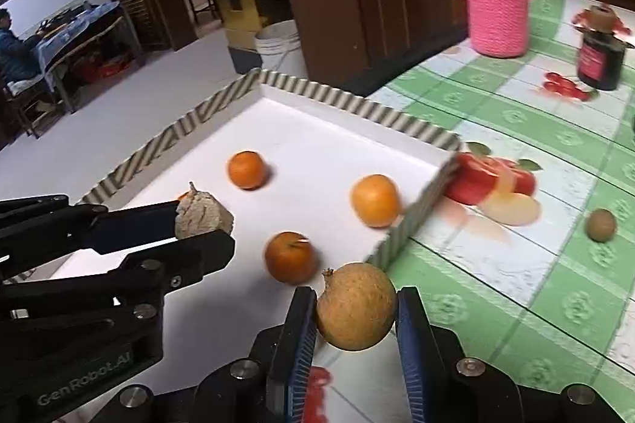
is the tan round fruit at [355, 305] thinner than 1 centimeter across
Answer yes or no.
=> no
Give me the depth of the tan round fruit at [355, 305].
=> Estimated at 106 millimeters.
